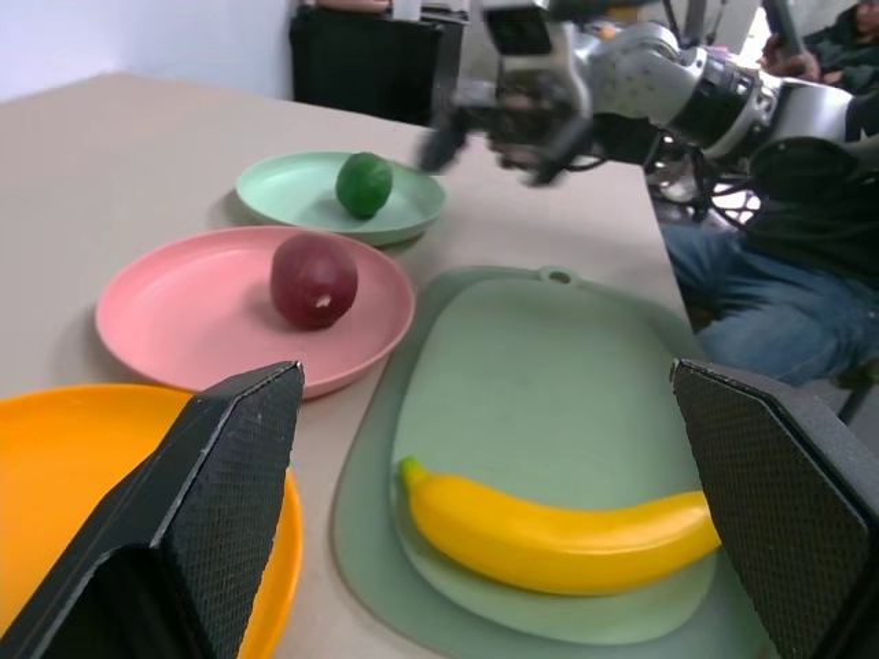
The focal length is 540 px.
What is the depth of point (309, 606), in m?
0.214
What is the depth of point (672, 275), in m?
0.493
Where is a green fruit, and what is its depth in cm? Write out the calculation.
Position in the image: (366, 184)
Opposite edges: (348, 215), (378, 156)
Size in pixels = √((378 - 348)² + (215 - 156)²) = 66 px
Real size ≈ 6.1 cm
Depth = focal length × real size / size in pixels = 540 × 6.1 / 66 = 49.9 cm
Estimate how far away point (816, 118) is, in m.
0.371
